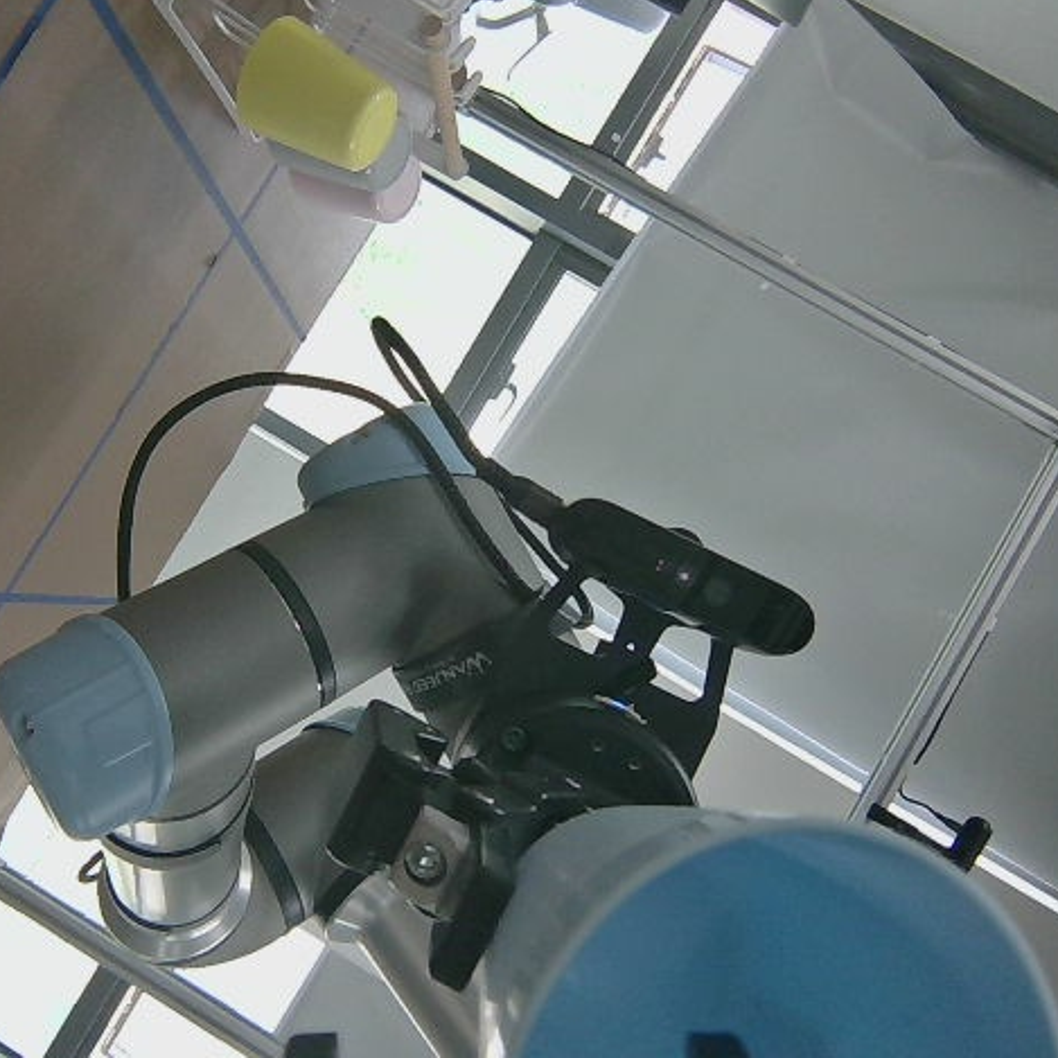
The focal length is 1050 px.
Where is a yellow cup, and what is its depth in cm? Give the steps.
Position in the image: (307, 98)
Edges: (246, 55), (385, 147)
Size in pixels = √((385 - 246)² + (147 - 55)²) = 167 px
True size ≈ 10.2 cm
Depth = focal length · true size / size in pixels = 1050 · 10.2 / 167 = 64.1 cm
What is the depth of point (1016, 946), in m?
0.204
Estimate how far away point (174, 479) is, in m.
1.203
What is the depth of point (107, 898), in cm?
53.4
